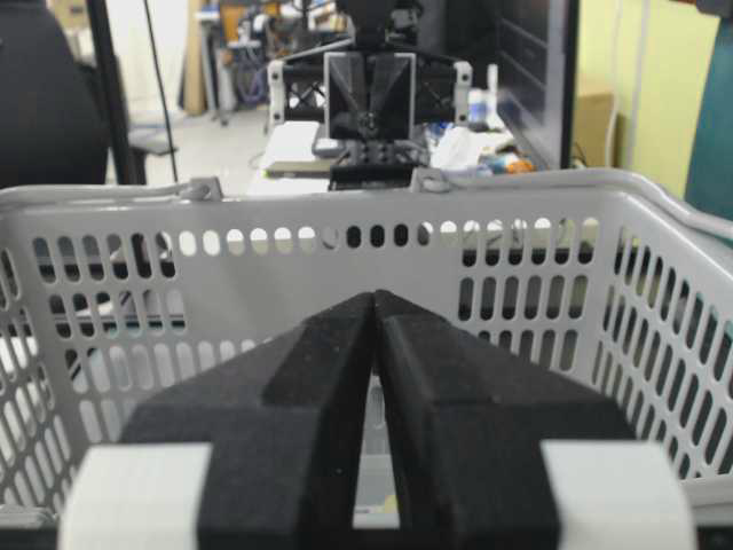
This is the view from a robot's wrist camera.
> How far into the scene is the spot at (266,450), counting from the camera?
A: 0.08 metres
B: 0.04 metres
A
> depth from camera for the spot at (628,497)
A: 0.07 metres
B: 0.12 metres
A
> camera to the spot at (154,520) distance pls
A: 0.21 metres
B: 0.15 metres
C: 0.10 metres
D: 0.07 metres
D
